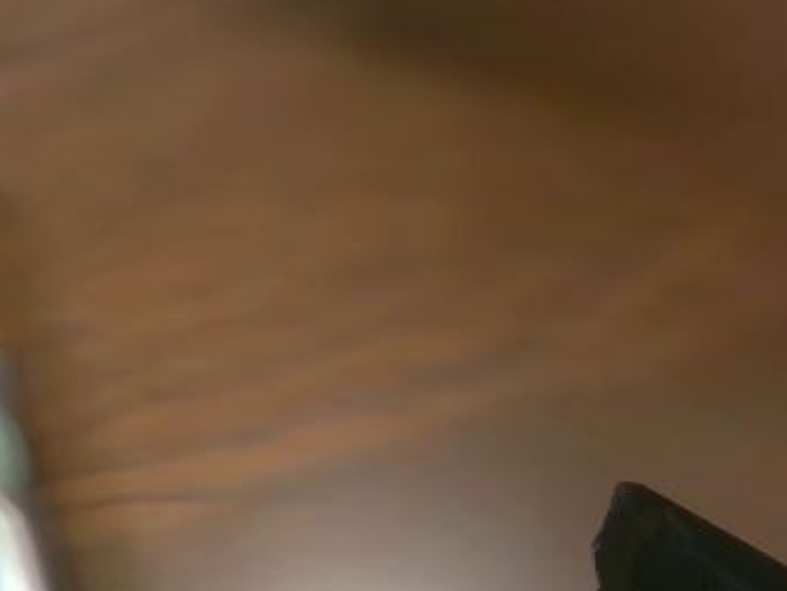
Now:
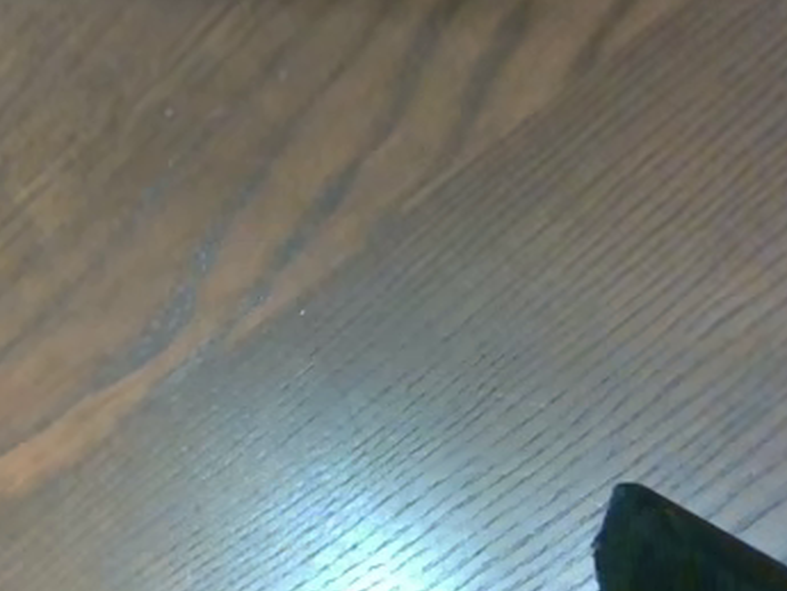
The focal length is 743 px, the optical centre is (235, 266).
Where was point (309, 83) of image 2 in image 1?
[707, 186]
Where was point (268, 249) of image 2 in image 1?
[626, 316]
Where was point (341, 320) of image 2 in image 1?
[679, 397]
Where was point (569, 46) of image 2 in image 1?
out of view
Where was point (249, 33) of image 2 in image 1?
[663, 131]
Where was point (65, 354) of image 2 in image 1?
[405, 353]
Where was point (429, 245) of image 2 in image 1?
[786, 355]
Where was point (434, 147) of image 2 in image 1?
out of view
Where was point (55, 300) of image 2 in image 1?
[412, 304]
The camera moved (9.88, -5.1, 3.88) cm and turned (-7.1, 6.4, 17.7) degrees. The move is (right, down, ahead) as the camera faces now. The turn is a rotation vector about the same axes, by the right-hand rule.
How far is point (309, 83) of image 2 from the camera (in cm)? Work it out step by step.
In image 1: (707, 186)
Lens distortion: small
With the camera's turn undone = (707, 186) rotated by (7.1, -6.4, -17.7) degrees = (554, -25)
Parallax in x = 554 − 309 = 245 px
Pixels from centre = 554 − 235 = 319 px
Depth = (focal length × move right − pixels from centre × move ahead) ÷ parallax = (743 × 9.88 − 319 × 3.88) ÷ 245 = (7340.84 − 1237.72) ÷ 245 = 6103.12 ÷ 245 = 24.9 cm
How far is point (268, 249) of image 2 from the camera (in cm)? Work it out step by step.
In image 1: (626, 316)
Lens distortion: small
With the camera's turn undone = (626, 316) rotated by (7.1, -6.4, -17.7) degrees = (513, 121)
Parallax in x = 513 − 268 = 245 px
Pixels from centre = 513 − 235 = 278 px
Depth = (focal length × move right − pixels from centre × move ahead) ÷ parallax = (743 × 9.88 − 278 × 3.88) ÷ 245 = (7340.84 − 1078.64) ÷ 245 = 6262.2 ÷ 245 = 25.6 cm
